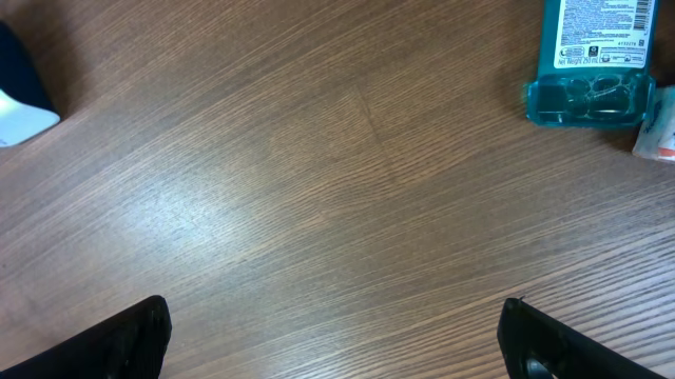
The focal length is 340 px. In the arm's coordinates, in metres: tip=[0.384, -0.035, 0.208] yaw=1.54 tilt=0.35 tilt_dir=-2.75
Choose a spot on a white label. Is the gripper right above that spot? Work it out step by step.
White label: at (603, 25)
Going straight down, the gripper lands at: (371, 200)
Offset right in the image ≈ 0.159 m
Offset up in the image ≈ 0.132 m
Image right, in the arm's axes = (cos(yaw), sin(yaw)) = (cos(1.54), sin(1.54)) = (0.031, 1.000)
Image up, in the arm's axes = (-sin(yaw), cos(yaw)) = (-1.000, 0.031)
Move = offset right × image right + offset up × image up = 0.159 × (0.031, 1.000) + 0.132 × (-1.000, 0.031) = (-0.127, 0.163) m
Goal = tip + move = (0.384, -0.035) + (-0.127, 0.163) = (0.257, 0.128) m
Distance to move = √((-0.127)² + 0.163²) = 0.207 m
Lined up (within 0.02 m)? 0.207 ≥ 0.02, so no
